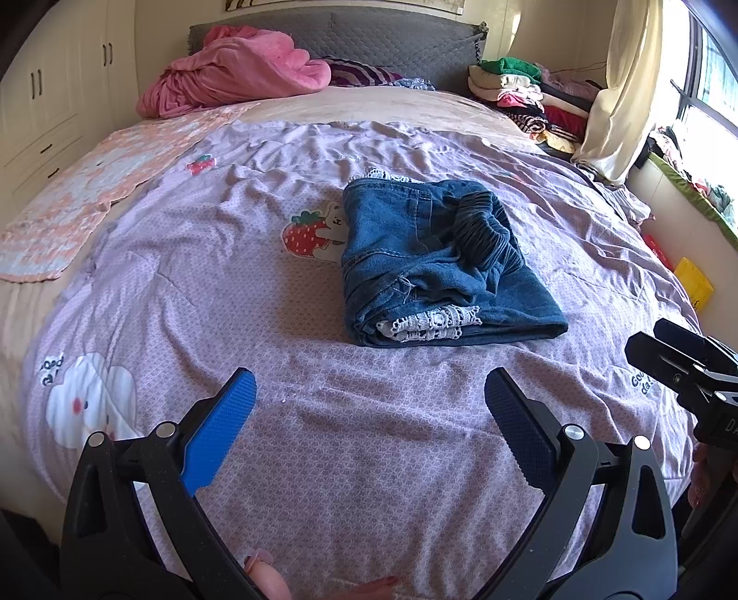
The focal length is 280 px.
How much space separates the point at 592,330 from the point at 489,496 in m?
0.19

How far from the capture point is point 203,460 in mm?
62

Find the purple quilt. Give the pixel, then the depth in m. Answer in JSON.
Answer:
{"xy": [230, 285], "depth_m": 0.226}

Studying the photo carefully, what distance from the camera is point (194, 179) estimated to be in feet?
1.13

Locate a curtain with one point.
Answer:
(617, 88)

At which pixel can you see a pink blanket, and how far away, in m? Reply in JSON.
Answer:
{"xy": [230, 69], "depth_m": 0.810}

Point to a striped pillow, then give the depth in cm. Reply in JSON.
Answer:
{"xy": [364, 77], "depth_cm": 125.2}

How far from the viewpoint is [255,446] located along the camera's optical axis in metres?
0.14

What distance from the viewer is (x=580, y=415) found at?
160 mm

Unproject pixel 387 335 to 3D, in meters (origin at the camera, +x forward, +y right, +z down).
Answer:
(0.185, 0.013, 0.028)

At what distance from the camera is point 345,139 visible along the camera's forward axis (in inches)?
19.02

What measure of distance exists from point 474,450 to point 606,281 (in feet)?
0.99

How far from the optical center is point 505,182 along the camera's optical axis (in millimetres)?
424

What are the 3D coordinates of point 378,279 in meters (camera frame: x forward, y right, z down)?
(0.174, 0.007, -0.009)

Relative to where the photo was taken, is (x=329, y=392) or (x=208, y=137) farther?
(x=208, y=137)

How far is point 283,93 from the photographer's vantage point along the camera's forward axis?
3.063 ft

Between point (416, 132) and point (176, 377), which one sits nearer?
point (176, 377)

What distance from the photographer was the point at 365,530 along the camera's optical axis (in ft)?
0.38

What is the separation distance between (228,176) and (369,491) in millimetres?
408

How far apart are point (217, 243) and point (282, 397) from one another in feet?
0.59
